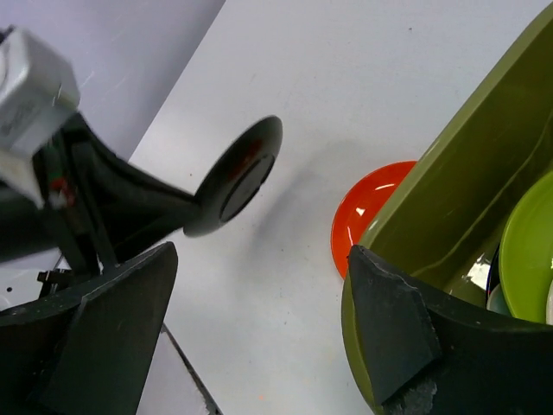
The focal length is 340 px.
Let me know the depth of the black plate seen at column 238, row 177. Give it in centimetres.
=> About 30.1 cm
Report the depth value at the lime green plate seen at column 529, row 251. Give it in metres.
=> About 0.202 m
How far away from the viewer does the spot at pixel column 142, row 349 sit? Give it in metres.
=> About 0.111 m
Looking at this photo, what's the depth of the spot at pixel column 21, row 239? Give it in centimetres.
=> About 19.5 cm
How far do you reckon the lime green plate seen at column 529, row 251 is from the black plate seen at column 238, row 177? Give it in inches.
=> About 8.6 in
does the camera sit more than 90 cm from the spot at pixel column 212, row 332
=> No
